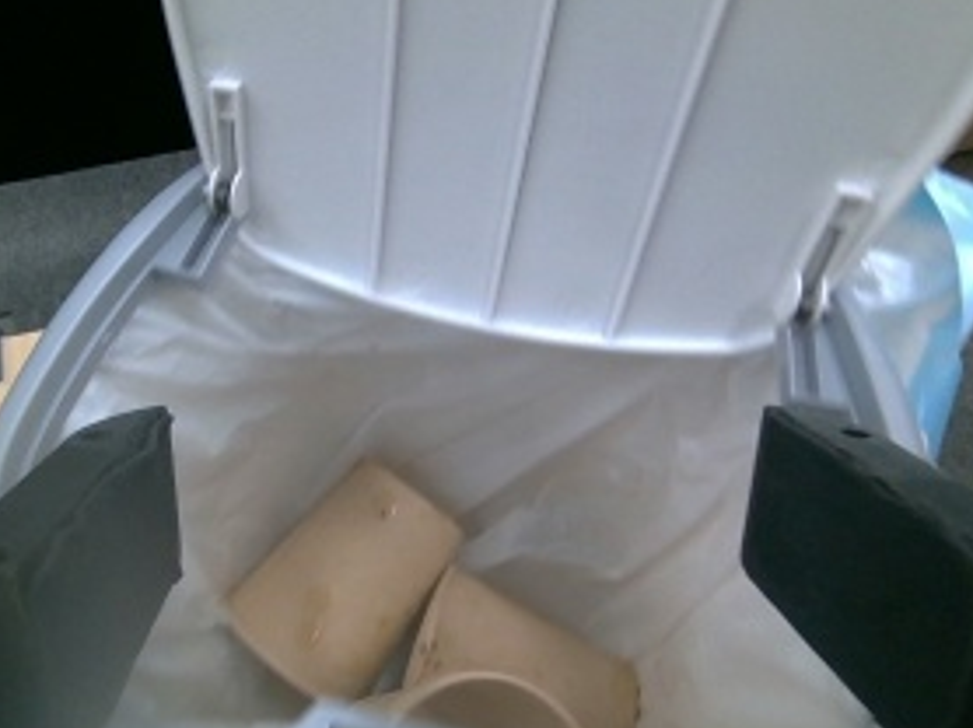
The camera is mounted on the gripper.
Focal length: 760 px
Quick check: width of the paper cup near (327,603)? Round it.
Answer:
0.06 m
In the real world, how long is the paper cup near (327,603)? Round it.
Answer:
0.08 m
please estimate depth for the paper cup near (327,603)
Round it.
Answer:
0.28 m
